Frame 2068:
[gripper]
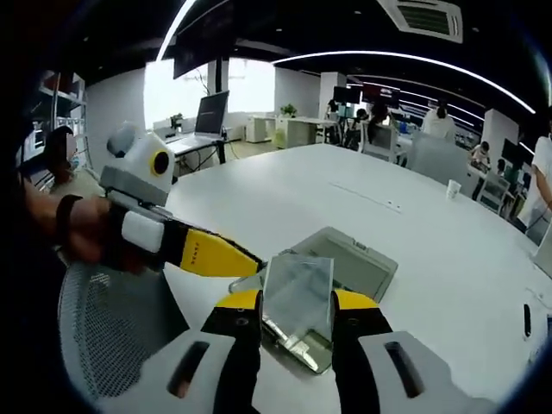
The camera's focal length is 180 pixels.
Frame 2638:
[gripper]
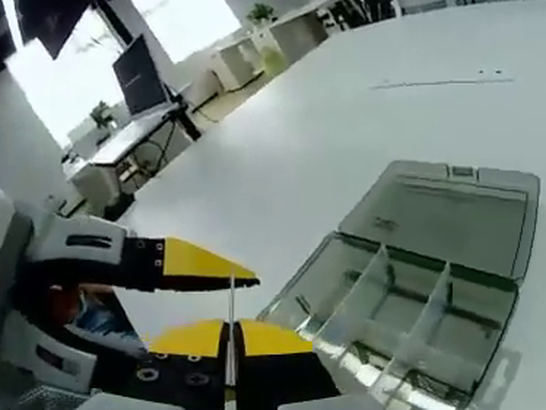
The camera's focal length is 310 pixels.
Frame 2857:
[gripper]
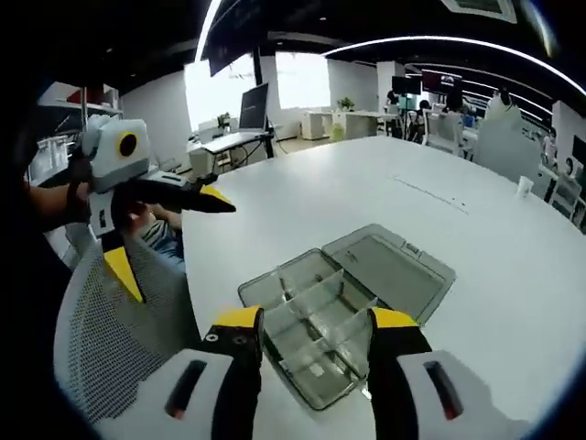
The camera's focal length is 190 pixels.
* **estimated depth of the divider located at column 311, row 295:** 19.8cm
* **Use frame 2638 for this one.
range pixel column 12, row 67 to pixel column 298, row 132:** 475.1cm
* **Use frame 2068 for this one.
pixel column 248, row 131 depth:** 450.2cm
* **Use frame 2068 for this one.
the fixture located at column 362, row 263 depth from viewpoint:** 29.3cm
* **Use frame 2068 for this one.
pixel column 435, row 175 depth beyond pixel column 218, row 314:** 84.5cm
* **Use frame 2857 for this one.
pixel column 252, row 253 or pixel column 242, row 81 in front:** pixel column 252, row 253
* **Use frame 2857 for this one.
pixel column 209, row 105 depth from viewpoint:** 332.5cm
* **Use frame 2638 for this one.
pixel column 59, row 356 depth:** 10.5cm
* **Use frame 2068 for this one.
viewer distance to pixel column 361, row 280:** 25.8cm
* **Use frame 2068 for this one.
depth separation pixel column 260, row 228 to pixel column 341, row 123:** 360.6cm
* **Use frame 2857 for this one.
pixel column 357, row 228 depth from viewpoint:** 35.6cm
